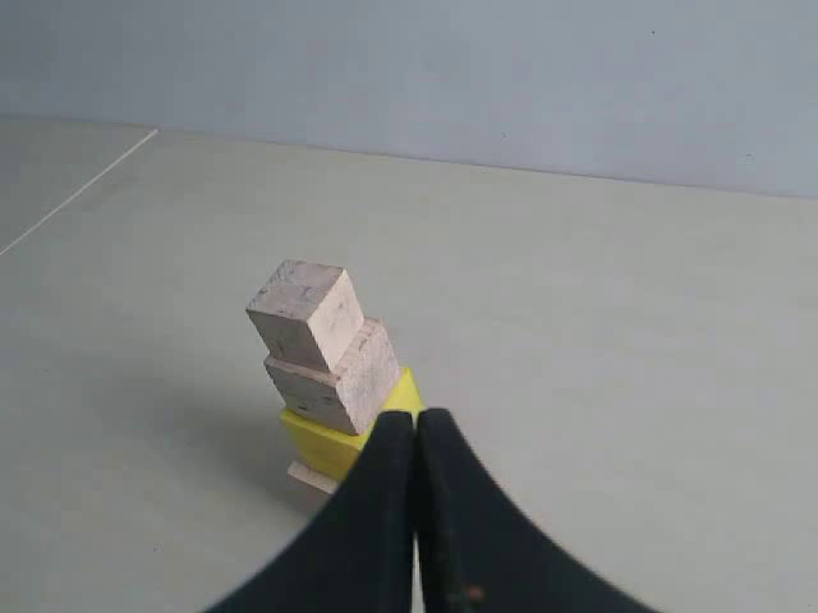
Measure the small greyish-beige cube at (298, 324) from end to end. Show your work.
Physical span ≈ 6.0 cm
Edges: (278, 358), (335, 267)
Span in the image = √((335 − 278)² + (358 − 267)²) = 107 px
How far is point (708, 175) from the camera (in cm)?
64.8
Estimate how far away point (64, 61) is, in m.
1.007
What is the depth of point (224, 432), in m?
0.552
